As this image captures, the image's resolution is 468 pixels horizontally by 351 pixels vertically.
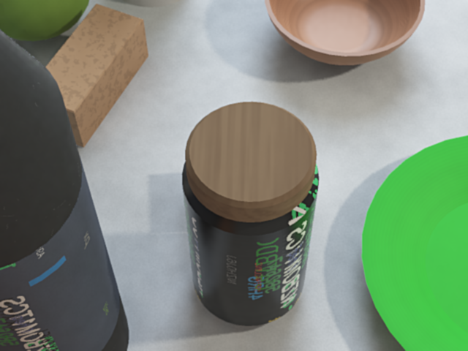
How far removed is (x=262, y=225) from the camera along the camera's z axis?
1.098 ft

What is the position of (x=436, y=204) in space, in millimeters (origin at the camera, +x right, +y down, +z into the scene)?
(117, 17, 454)

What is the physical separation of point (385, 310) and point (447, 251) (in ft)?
0.197

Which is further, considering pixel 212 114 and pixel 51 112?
pixel 212 114

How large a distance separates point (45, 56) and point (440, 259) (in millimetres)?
288

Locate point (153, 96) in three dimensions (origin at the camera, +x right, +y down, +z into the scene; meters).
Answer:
(-0.052, -0.051, 0.510)

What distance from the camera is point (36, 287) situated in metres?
0.293

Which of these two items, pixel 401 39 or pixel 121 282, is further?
pixel 401 39

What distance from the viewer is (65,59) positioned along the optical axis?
0.481m

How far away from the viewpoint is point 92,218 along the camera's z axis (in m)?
0.314

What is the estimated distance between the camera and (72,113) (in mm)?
460

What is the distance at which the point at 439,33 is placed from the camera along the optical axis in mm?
540

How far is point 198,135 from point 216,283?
0.269 feet

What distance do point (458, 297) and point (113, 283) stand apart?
0.187 metres

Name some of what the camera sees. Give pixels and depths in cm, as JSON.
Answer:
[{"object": "box", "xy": [98, 66], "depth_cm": 47.7}]

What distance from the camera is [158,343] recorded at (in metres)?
0.415

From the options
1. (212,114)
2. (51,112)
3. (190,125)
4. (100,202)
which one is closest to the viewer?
(51,112)

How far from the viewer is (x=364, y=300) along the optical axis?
1.405 feet
